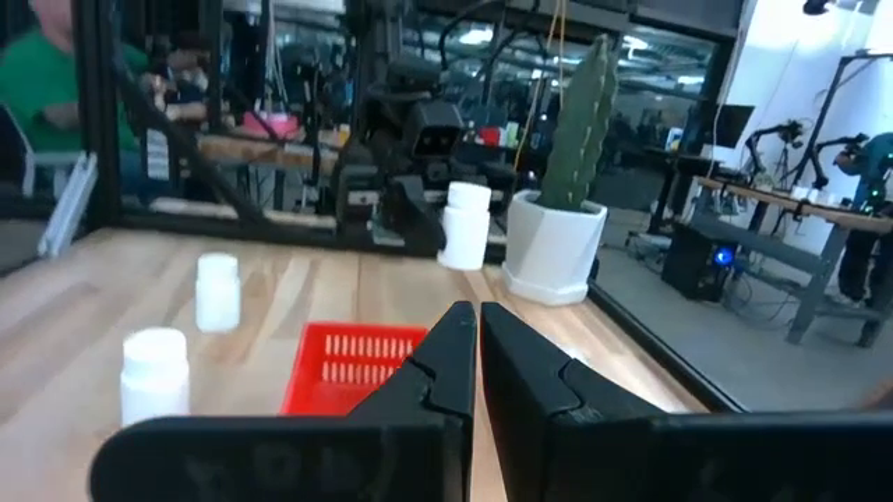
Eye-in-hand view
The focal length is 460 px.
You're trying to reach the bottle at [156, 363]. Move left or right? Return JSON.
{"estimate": "left"}
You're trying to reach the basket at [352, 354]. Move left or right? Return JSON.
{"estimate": "left"}
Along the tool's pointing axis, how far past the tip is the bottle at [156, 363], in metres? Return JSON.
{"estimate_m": 0.149}
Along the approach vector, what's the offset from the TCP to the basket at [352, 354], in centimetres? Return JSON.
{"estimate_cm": 24.2}
